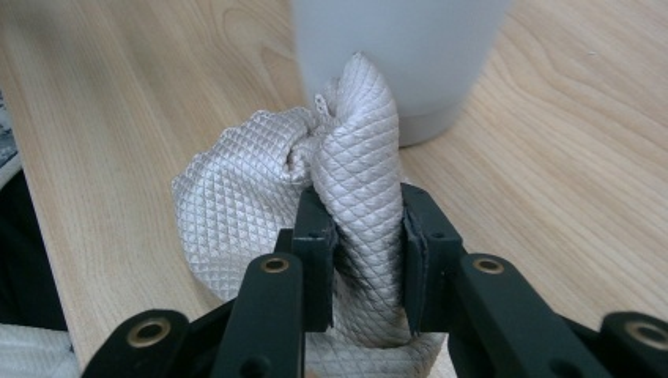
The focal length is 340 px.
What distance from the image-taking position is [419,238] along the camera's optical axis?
76mm

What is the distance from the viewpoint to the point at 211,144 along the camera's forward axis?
6.35 inches

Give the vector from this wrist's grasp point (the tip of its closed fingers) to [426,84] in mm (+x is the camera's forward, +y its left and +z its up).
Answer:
(16, -26, 46)

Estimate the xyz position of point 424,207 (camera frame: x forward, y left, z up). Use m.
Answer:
(0.086, -0.023, -0.005)

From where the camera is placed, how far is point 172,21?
20.2cm

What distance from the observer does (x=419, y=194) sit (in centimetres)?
9.4

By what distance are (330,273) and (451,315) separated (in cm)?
2.7

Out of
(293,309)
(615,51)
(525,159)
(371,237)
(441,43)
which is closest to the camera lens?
(293,309)

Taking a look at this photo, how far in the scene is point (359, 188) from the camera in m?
0.08

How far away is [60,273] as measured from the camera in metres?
0.13

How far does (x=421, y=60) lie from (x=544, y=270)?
3.66 inches

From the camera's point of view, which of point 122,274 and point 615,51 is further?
point 615,51

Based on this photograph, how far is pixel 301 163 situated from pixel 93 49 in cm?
17.3

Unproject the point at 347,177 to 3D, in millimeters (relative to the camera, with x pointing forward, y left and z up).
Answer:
(82, -3, 3)

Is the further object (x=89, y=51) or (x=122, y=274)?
(x=89, y=51)

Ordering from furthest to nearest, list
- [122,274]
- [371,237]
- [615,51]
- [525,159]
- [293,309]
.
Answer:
[615,51] → [525,159] → [122,274] → [371,237] → [293,309]

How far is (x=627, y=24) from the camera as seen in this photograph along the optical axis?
195 mm

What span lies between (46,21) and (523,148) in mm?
276

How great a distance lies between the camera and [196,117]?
16.9 centimetres

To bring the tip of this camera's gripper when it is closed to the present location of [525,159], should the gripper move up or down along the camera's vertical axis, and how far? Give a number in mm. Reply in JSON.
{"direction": "up", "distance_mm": 20}

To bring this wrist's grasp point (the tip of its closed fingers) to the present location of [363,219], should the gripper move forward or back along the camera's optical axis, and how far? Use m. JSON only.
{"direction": "back", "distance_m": 0.030}

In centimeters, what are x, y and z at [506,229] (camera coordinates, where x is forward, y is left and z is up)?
(14.0, -7.1, -1.7)

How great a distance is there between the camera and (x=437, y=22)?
10.6 centimetres

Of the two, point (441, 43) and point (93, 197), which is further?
point (93, 197)

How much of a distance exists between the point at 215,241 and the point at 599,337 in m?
0.09

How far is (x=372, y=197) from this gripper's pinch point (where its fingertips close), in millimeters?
30

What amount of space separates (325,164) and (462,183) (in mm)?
88
